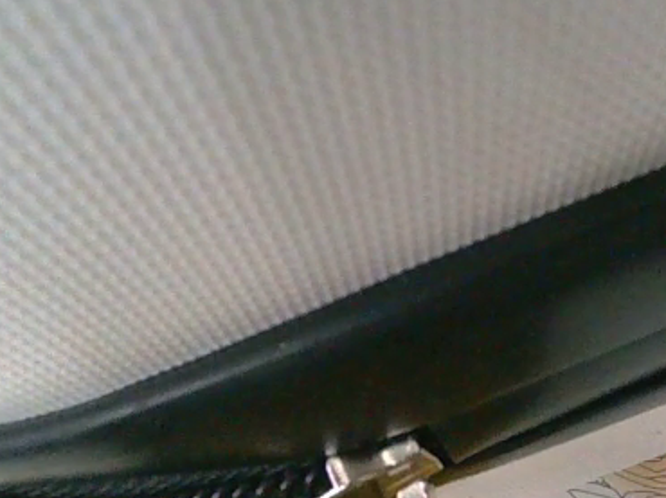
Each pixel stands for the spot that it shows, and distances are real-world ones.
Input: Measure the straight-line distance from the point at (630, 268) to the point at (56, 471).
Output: 5 centimetres
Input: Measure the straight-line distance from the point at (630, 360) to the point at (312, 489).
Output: 4 centimetres
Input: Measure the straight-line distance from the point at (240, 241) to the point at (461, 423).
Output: 3 centimetres
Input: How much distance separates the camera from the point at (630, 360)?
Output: It's roughly 7 centimetres from the lens.
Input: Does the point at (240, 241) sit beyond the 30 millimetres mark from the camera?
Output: Yes
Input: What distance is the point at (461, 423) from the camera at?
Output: Somewhere near 7 centimetres.
